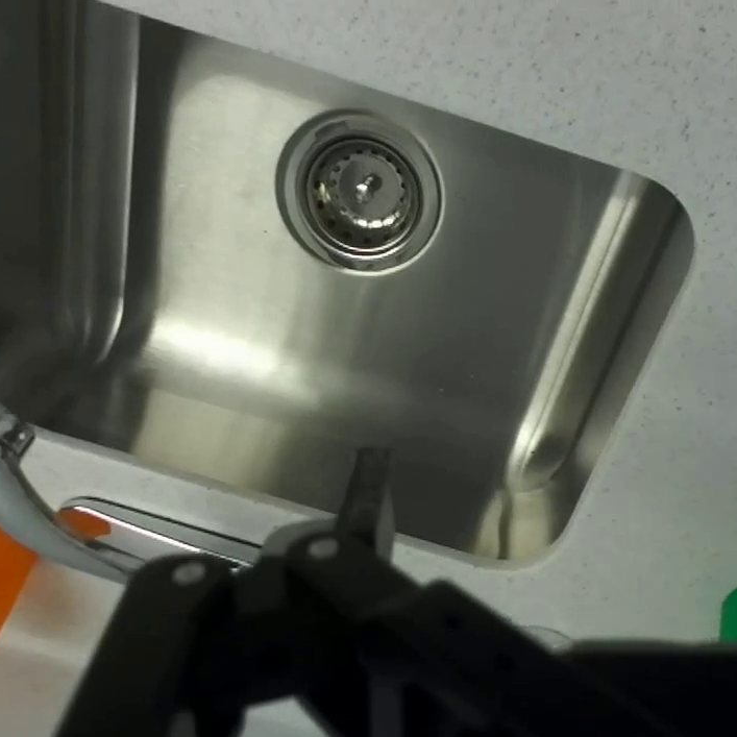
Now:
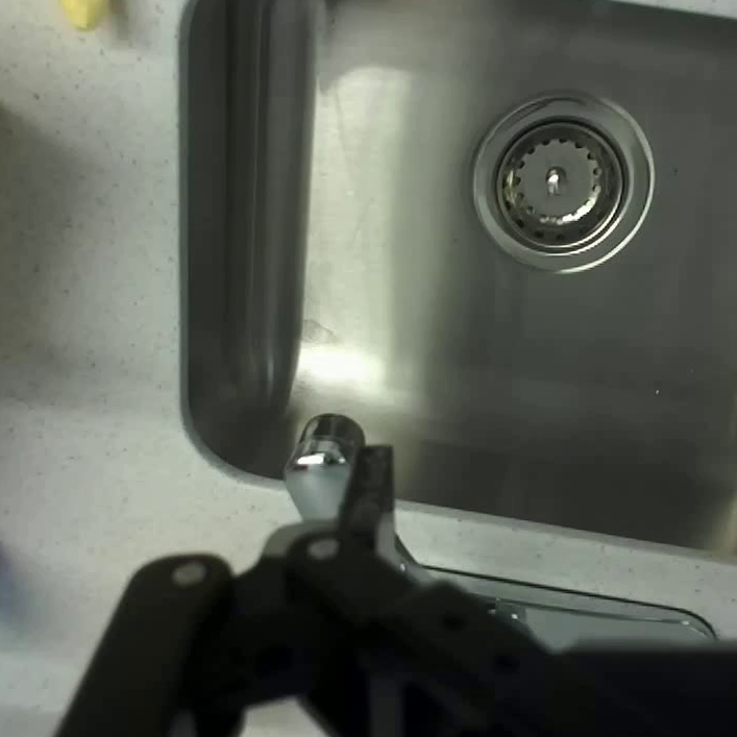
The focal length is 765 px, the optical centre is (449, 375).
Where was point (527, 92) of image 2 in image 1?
[335, 108]
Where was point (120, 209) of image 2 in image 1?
out of view
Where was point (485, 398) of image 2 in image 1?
[287, 375]
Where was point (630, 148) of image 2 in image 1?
[425, 172]
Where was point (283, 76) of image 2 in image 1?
[100, 64]
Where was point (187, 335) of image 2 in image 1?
out of view
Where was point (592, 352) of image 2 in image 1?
[385, 347]
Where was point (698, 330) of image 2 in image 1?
[478, 342]
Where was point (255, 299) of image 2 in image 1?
[73, 261]
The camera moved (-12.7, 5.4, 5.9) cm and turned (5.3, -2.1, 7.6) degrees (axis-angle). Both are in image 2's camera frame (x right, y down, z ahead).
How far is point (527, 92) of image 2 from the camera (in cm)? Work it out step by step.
Match in image 1: (335, 108)
Lens distortion: small
Corrected for the turn = (335, 108) rotated by (-5.3, 2.1, -7.6) degrees = (337, 201)
Disparity in x = 337 - 527 = -190 px
Pixels from centre = 337 - 449 = -112 px
Depth = (focal length * move right - pixels from centre * move ahead) / disparity = (765 * (-12.7) - (-112) * 5.9) / (-190) = (-9715.5 - (-660.8)) / (-190) = -9054.7 / (-190) = 47.7 cm
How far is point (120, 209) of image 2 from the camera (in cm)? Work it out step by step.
Match in image 1: out of view, so can't triangulate
Depth: about 36.5 cm
